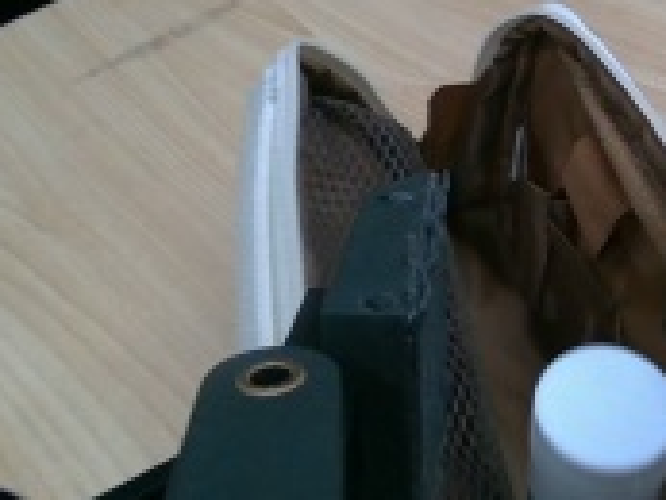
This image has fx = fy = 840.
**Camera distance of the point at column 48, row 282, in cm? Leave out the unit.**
32.3

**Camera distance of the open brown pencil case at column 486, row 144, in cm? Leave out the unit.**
26.2

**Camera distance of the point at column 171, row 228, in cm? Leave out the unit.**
33.1

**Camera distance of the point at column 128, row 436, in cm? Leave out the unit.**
27.4

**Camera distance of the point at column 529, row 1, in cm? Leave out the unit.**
39.2

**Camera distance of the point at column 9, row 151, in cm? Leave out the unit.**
37.7

